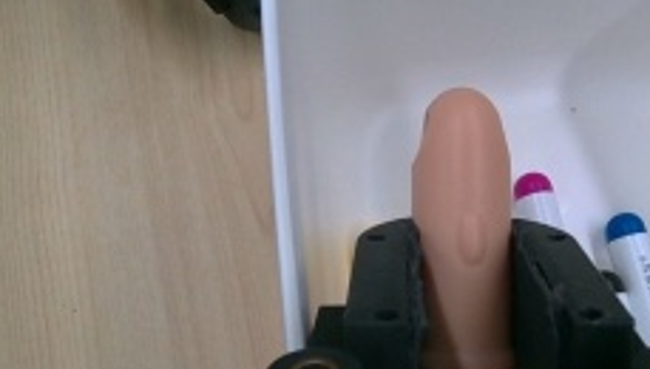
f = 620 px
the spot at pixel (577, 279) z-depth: 7.7 centimetres.
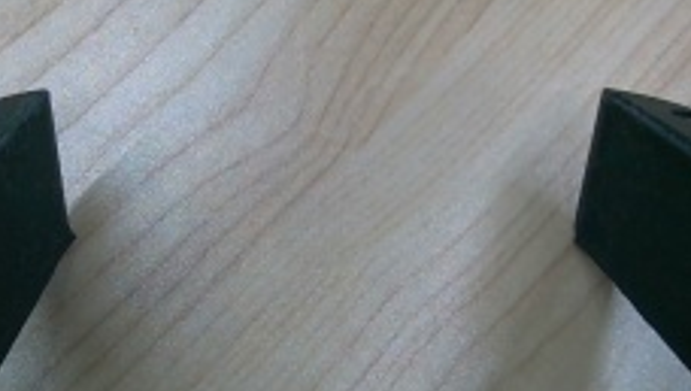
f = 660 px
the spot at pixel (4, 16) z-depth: 11.0 centimetres.
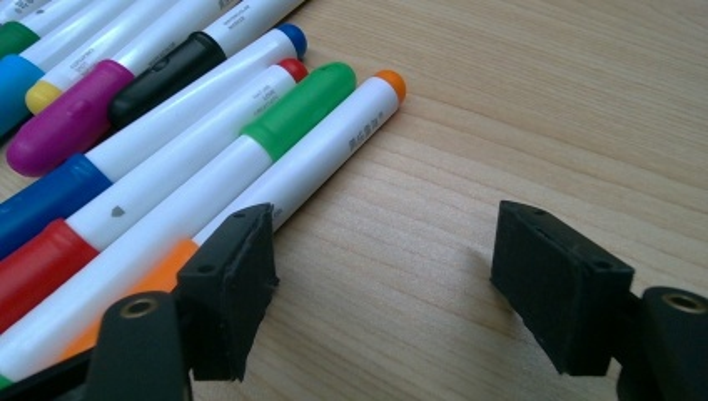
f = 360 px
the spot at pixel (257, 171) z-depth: 11.5 centimetres.
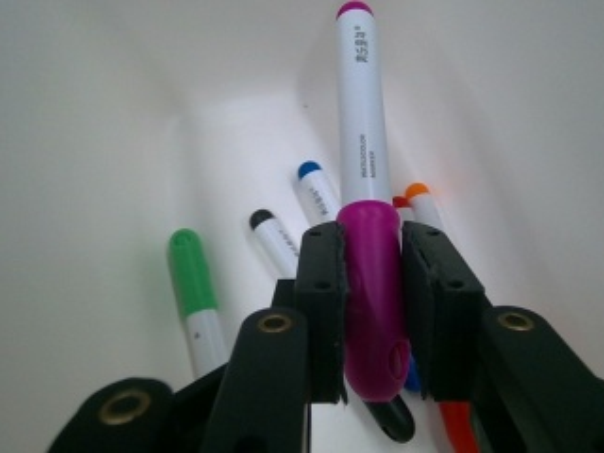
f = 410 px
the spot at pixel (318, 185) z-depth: 23.4 centimetres.
